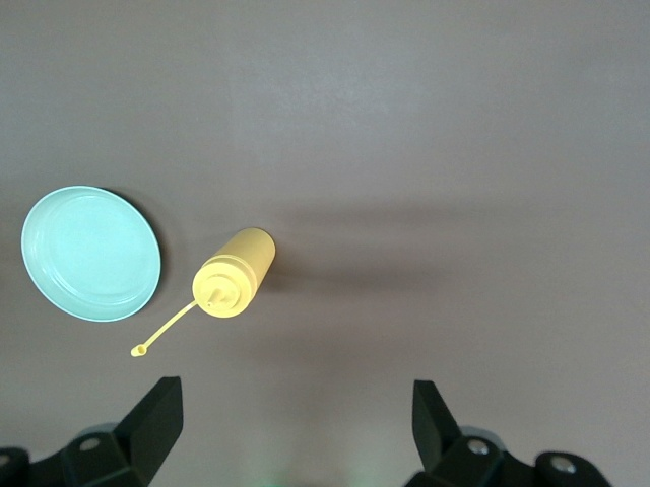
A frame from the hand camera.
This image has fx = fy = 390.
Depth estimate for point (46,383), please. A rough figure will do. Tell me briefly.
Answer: I'd say 25 inches.
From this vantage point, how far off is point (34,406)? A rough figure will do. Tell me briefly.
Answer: The camera is 25 inches from point (34,406).
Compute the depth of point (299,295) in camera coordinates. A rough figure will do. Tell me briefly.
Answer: Roughly 23 inches from the viewpoint.
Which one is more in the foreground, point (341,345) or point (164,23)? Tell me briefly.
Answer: Point (164,23) is the nearer one.
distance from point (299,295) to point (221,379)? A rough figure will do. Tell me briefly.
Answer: Somewhere around 8 inches.
